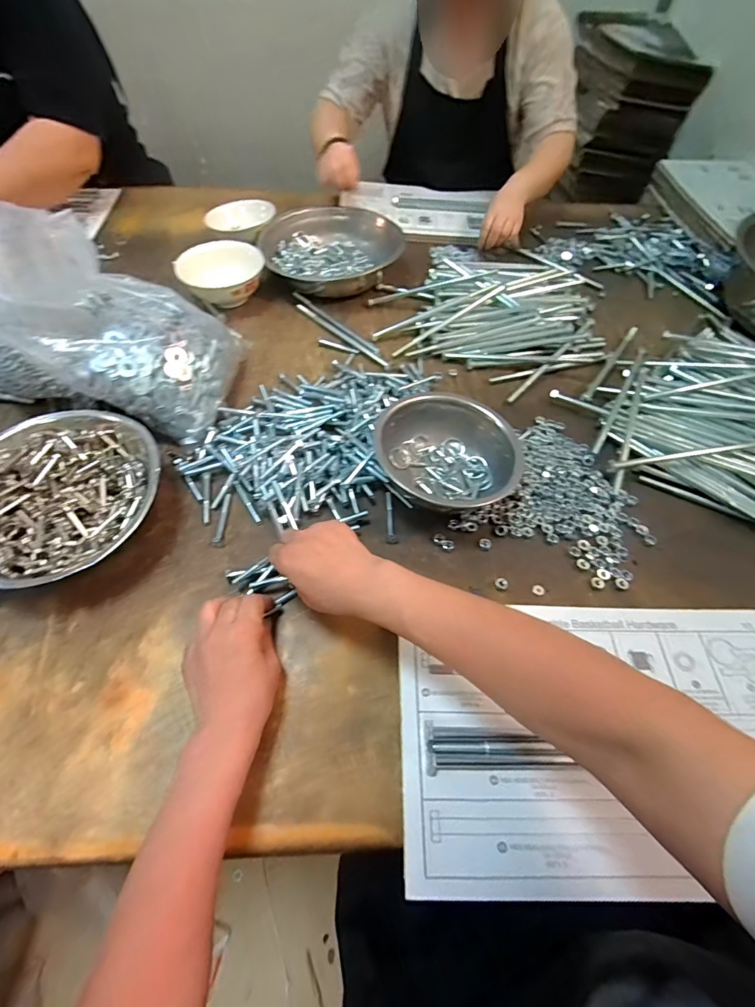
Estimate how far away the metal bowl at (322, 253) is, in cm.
79.6
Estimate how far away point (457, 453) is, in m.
0.48
